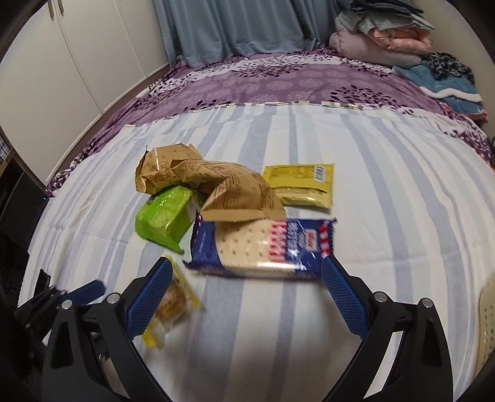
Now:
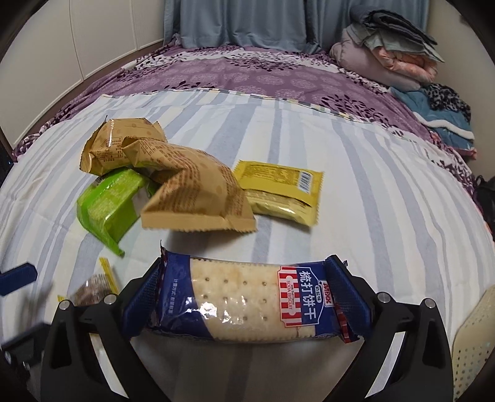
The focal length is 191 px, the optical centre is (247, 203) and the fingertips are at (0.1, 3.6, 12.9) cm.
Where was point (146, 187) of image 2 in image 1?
[196, 197]
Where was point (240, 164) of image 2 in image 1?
[267, 169]
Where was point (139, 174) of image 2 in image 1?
[187, 188]
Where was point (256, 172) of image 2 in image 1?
[280, 173]
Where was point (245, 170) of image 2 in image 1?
[271, 173]
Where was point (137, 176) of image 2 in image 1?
[186, 189]
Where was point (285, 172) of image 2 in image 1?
[302, 169]
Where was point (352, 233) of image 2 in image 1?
[365, 208]
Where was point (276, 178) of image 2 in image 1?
[296, 175]
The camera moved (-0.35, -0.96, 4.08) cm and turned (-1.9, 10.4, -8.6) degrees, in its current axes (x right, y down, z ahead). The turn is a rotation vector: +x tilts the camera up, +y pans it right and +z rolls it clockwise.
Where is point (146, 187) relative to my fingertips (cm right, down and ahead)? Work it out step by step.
Match in image 1: (196, 197)
Lens distortion: too large to triangulate
Depth: about 13.8 cm
Right of the camera: about -8.1 cm
Down from the camera: about -1.3 cm
Offset = (right, down, depth) - fingertips = (-8.1, -1.3, 13.8) - (0.1, 3.6, 12.9) = (-8.2, -4.9, 0.9) cm
Would closing now pinch that exact spot? no
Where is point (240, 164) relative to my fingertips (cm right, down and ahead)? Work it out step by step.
Match in image 1: (267, 169)
Lens distortion: small
Corrected for the turn = (267, 169) rotated by (1.9, -10.4, 8.6) degrees = (238, 163)
Disparity in x = 238 - 240 = -2 px, too small to triangulate
Depth: about 17.2 cm
Right of the camera = (x - centre x) * depth / focal length = (240 - 247) * 17.2 / 191 = -0.6 cm
Down from the camera = (y - centre y) * depth / focal length = (164 - 203) * 17.2 / 191 = -3.5 cm
Offset = (right, down, depth) - fingertips = (-0.6, -3.5, 17.2) - (0.1, 3.6, 12.9) = (-0.7, -7.1, 4.3) cm
Would closing now pinch that exact spot? no
